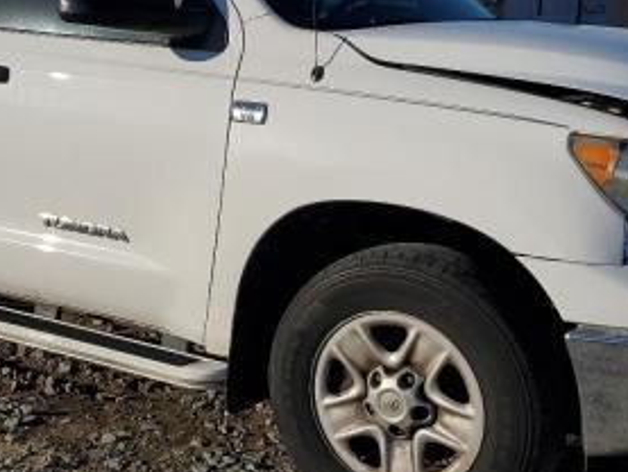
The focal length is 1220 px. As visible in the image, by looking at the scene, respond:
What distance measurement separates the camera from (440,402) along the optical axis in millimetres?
3465

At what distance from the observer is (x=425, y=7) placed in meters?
4.41

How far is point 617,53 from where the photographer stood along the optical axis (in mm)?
3647

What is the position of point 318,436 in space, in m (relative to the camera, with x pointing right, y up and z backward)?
(0.01, -0.60, -3.67)

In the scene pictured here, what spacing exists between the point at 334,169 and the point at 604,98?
0.76m

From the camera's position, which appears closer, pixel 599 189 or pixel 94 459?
pixel 599 189

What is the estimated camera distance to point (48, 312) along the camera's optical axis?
4.33 metres

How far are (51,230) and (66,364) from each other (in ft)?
3.75

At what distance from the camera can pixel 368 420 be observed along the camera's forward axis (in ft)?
11.8

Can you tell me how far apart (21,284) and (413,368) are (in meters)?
1.54

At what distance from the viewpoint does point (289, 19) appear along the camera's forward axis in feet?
12.4

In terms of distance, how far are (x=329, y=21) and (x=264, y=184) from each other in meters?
0.63

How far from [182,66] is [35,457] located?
57.1 inches

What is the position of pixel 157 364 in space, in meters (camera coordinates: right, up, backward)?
(-0.50, -0.41, -3.87)

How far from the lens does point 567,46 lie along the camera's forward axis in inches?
145

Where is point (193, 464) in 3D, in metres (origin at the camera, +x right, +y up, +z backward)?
(-0.41, -0.78, -4.18)

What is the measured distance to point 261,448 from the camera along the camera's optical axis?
171 inches

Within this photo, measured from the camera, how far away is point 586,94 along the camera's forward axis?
3.32 metres

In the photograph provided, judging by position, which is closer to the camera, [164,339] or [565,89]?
[565,89]

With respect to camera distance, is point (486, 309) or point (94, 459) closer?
point (486, 309)

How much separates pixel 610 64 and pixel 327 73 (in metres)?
0.79
